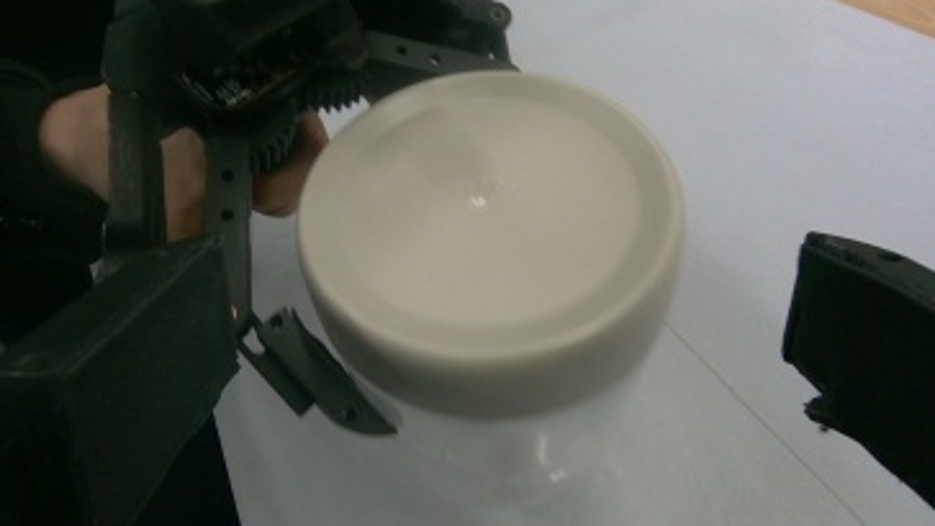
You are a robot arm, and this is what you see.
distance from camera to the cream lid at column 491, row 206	11 cm.
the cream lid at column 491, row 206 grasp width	7 cm.
